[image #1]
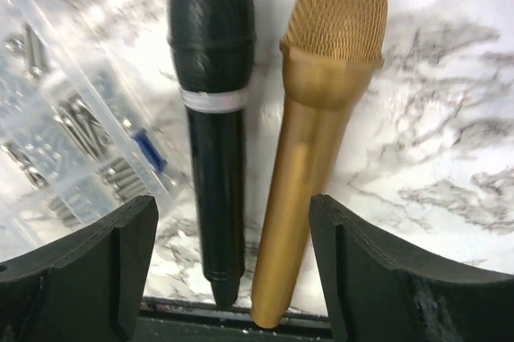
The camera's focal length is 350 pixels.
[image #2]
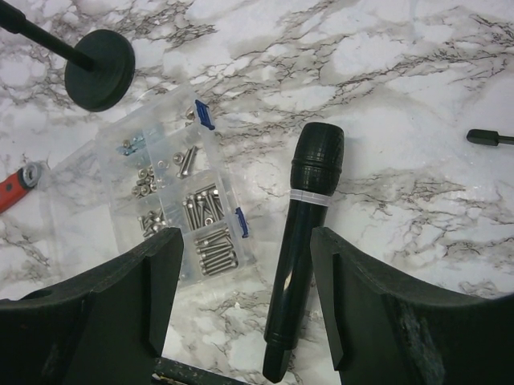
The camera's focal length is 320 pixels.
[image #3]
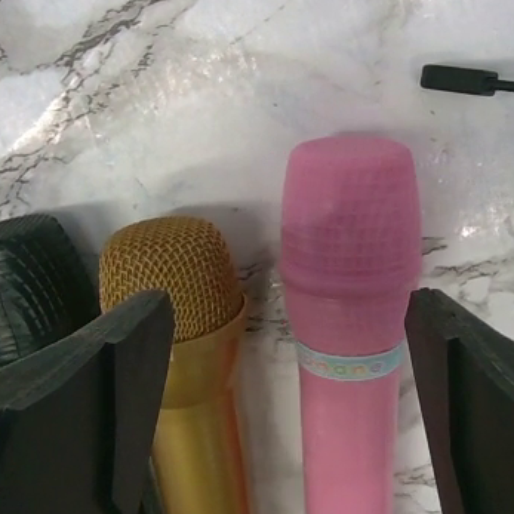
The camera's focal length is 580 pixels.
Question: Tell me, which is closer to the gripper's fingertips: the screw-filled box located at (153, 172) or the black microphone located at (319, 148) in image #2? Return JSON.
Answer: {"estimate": "black microphone"}

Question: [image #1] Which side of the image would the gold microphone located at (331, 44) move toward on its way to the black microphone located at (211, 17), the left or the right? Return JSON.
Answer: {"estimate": "left"}

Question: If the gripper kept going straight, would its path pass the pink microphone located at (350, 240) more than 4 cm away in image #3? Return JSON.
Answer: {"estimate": false}

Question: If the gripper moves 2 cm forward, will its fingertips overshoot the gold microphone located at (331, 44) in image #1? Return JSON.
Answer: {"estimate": false}

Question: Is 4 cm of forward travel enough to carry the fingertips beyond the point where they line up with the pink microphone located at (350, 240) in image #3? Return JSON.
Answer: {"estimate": true}

